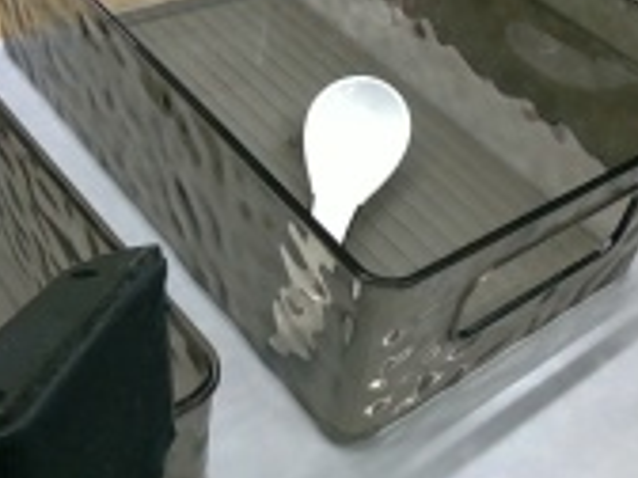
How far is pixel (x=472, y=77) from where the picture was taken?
35.7 centimetres
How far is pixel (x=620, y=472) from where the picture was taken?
25.4 centimetres
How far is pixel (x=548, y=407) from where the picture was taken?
26.9 centimetres
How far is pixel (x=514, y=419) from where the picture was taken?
26.5 centimetres
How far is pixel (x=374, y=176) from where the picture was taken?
32.1 centimetres
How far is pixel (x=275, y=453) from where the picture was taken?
24.9 centimetres
